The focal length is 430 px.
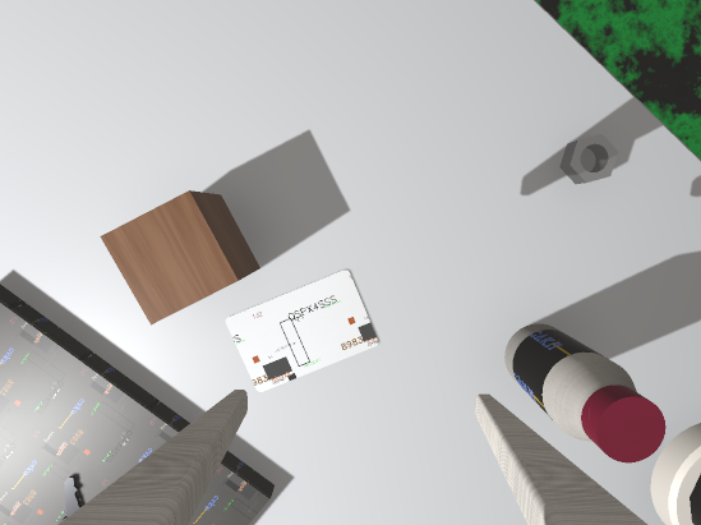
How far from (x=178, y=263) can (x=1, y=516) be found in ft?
0.718

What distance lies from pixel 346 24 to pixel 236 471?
0.286m

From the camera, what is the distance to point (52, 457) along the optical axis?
0.919 ft

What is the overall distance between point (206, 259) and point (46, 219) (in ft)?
0.422

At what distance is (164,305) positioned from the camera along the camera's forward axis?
229mm

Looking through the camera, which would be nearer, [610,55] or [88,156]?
[88,156]

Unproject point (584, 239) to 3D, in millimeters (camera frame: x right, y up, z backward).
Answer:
(149, 15, -272)

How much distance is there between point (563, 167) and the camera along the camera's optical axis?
0.263m

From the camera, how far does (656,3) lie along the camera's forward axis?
924 millimetres

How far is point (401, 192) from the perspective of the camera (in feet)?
0.888

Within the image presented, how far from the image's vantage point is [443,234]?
0.273 metres

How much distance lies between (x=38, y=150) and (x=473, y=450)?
1.101ft

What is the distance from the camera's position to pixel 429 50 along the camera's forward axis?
26.1 centimetres

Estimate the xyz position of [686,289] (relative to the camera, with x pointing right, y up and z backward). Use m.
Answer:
(0.217, -0.017, -0.274)

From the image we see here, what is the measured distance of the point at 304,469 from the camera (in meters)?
0.293
